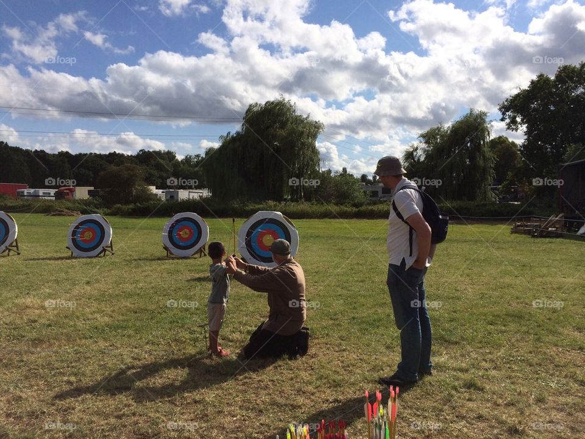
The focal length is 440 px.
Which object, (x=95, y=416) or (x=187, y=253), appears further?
(x=187, y=253)

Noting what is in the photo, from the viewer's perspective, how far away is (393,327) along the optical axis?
5.91m

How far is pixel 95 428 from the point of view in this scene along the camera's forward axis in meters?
3.41

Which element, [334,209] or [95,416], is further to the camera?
[334,209]

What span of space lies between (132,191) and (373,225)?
30.1 meters

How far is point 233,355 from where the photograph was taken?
16.2 ft

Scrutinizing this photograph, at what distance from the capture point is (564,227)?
22406 millimetres

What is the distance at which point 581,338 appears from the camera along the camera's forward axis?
549 centimetres

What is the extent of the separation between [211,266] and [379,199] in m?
39.7

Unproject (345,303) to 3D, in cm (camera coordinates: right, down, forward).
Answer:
(89, 142, 732)

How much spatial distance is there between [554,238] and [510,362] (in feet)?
57.0

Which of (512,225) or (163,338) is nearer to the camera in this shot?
(163,338)

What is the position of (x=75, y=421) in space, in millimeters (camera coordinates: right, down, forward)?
(-1755, 1627, 3518)

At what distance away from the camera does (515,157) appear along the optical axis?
217ft

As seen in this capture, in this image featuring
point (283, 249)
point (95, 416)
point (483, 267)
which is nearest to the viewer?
point (95, 416)

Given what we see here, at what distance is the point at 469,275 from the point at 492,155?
102 ft

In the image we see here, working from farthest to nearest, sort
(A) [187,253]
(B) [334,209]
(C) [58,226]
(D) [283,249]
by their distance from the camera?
(B) [334,209] → (C) [58,226] → (A) [187,253] → (D) [283,249]

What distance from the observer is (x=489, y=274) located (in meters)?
10.1

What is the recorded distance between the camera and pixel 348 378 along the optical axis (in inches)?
169

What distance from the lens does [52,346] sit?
5.33 metres

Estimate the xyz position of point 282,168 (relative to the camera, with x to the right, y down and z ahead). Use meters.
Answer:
(-0.85, -4.28, 36.66)

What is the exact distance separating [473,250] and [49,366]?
43.4ft

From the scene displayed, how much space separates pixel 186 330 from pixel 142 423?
239cm
